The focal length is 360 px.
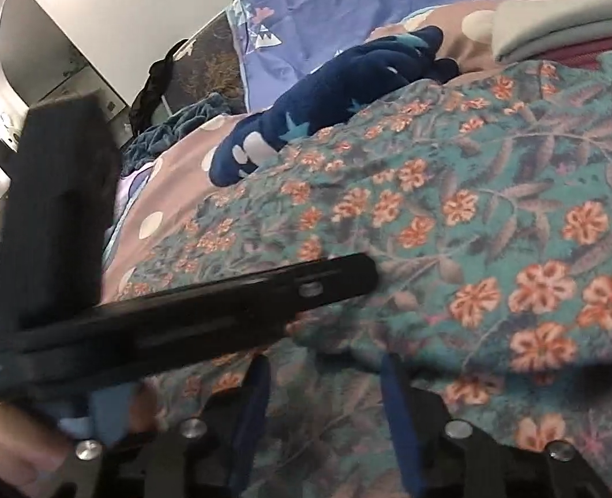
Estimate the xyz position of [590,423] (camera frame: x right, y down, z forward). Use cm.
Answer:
(7.0, 4.2, 5.7)

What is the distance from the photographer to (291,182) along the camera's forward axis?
0.280 metres

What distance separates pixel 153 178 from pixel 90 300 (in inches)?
29.56

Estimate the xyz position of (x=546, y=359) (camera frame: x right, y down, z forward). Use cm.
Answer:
(6.5, 2.9, 7.6)

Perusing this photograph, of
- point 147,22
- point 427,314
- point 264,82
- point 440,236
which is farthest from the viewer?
point 147,22

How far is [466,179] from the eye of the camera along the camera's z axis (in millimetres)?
154

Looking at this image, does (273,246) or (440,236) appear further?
(273,246)

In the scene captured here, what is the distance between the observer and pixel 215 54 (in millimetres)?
1093

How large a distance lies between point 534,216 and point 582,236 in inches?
0.97

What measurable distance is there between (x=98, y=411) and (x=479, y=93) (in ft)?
0.823

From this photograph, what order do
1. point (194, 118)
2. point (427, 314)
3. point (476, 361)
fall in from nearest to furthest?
1. point (476, 361)
2. point (427, 314)
3. point (194, 118)

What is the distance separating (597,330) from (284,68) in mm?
1021

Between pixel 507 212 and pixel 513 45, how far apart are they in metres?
0.123

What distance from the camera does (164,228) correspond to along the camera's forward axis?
1.997 ft

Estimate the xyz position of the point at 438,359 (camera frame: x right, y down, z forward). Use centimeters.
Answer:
(4.3, 3.5, 10.5)

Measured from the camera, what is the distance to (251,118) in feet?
1.655

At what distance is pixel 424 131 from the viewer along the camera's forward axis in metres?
0.206

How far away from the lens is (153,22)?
1.277 metres

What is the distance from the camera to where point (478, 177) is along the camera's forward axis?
0.148 meters

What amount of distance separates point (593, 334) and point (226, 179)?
0.544 meters

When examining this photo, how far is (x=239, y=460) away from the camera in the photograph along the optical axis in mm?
71

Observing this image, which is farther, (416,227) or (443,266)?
(416,227)
